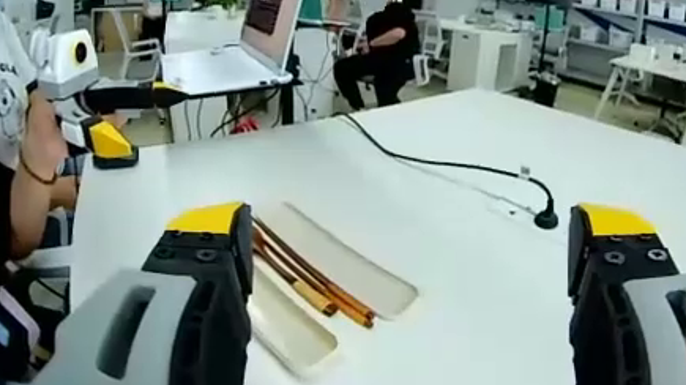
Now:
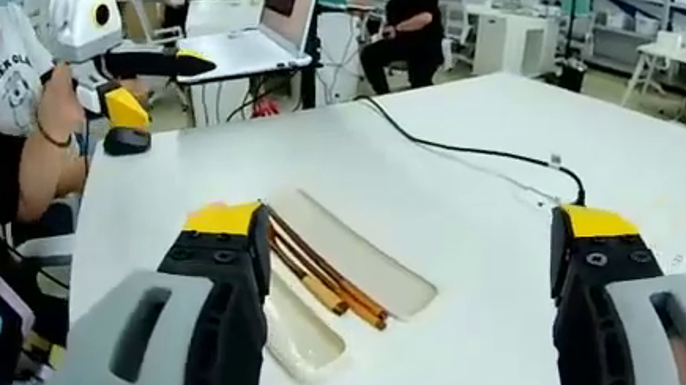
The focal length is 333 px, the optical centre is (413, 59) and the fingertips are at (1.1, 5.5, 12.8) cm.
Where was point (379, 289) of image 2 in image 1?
[365, 292]
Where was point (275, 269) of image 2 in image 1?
[264, 272]
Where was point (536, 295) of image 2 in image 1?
[514, 300]
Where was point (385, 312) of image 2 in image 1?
[372, 312]
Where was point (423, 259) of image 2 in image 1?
[404, 264]
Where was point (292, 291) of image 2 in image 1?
[284, 294]
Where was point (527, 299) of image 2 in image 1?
[505, 302]
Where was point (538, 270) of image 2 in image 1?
[513, 276]
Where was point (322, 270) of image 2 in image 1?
[310, 275]
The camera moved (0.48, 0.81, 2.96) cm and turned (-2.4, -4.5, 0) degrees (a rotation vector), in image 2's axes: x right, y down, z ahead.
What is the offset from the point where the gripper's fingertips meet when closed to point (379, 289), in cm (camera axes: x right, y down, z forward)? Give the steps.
In image 1: (365, 292)
Lens distortion: too large to triangulate
Depth by eye ≈ 26.2 cm
Right of the camera ≈ -3.3 cm
Down from the camera ≈ 22.1 cm
From the fingertips = (right, down, depth) − fingertips = (-3.3, 22.1, 26.2) − (1.1, 5.5, 12.8) = (-4.4, 16.6, 13.4) cm
Would the fingertips close on that exact spot? no
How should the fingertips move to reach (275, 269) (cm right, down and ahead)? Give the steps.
In image 1: (264, 272)
Lens distortion: too large to triangulate
Depth by eye ≈ 26.5 cm
Right of the camera ≈ -13.9 cm
Down from the camera ≈ 21.2 cm
From the fingertips = (right, down, depth) − fingertips = (-13.9, 21.2, 26.5) − (1.1, 5.5, 12.8) = (-15.0, 15.7, 13.7) cm
Would the fingertips close on that exact spot? no
